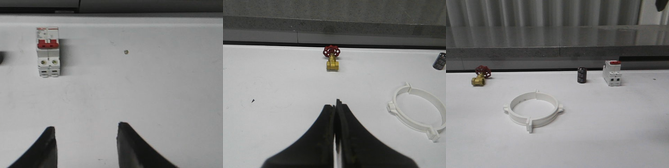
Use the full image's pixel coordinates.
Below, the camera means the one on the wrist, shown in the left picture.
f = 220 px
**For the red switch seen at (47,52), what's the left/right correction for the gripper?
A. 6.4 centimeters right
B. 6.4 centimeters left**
B

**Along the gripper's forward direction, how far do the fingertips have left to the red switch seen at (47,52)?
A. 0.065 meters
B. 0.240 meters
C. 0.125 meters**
B

